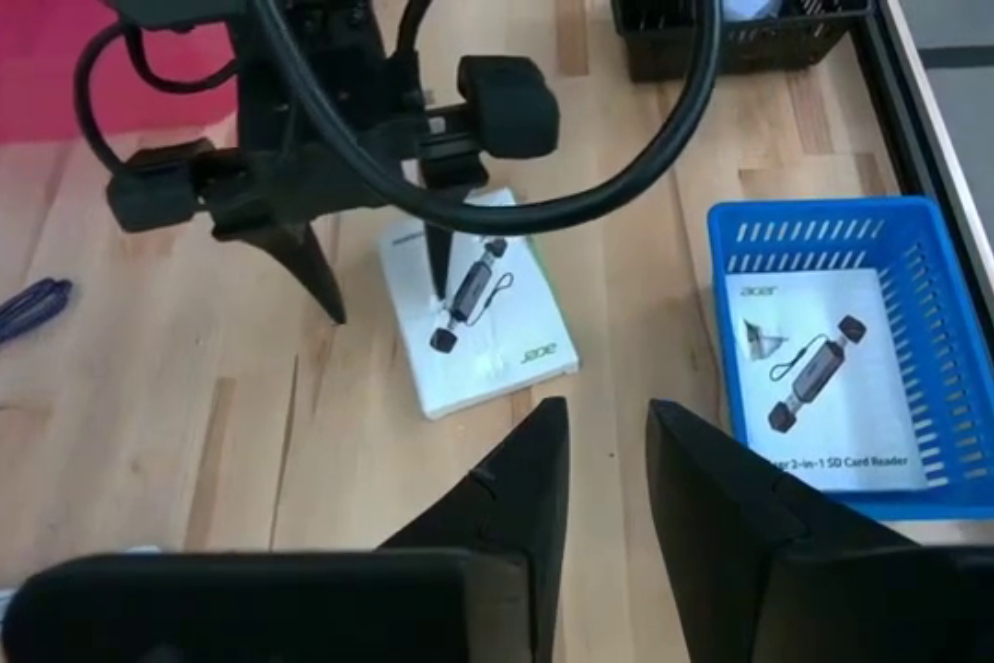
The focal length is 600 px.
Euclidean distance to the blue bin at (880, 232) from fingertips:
26.2 cm
